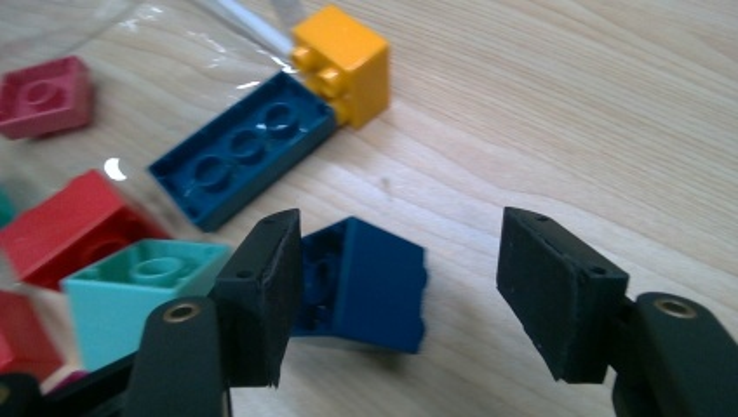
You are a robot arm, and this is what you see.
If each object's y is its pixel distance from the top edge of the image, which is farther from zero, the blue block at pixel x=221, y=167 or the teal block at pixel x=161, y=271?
The teal block.
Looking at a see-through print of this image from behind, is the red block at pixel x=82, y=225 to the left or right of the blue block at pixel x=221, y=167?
Right.
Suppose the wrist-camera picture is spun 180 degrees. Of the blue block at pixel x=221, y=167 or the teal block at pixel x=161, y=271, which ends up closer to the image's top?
The teal block.
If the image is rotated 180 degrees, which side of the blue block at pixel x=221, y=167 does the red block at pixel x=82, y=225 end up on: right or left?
Right.
